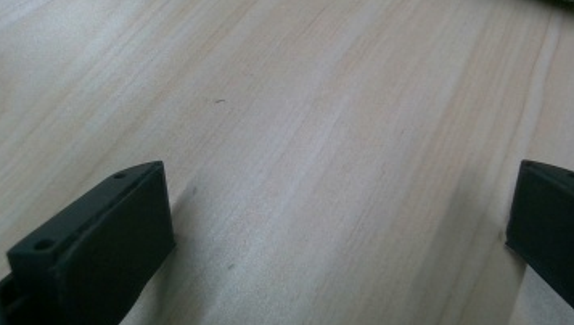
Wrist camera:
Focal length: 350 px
(1) Tell me how far into the scene the spot at pixel (x=243, y=84) sits, measured from the camera. Measure in centimetres. Tell me briefly.
Solution: 12.3 cm from the camera.
(2) What's the spatial distance between the spot at pixel (x=410, y=42) and the spot at pixel (x=243, y=84)? Measure in centimetres. Tell me briefly.
Solution: Looks like 6.6 cm.
(3) I want to know how far the spot at pixel (x=26, y=58) is from the camera. Measure in centimetres. Tell me briefly.
Solution: 13.1 cm from the camera.
(4) How far from the camera would you say the spot at pixel (x=568, y=309) is? Measure in centimetres. Tell me briefly.
Solution: Around 9.0 cm.
(5) Could you estimate how far the spot at pixel (x=410, y=42) is from the camera? Measure in centimetres. Tell me briefly.
Solution: Estimated at 13.0 cm.
(6) what's the real distance the spot at pixel (x=571, y=111) to the spot at pixel (x=238, y=214)
Measure in centimetres. Tell me briefly.
Solution: Just about 11.9 cm.
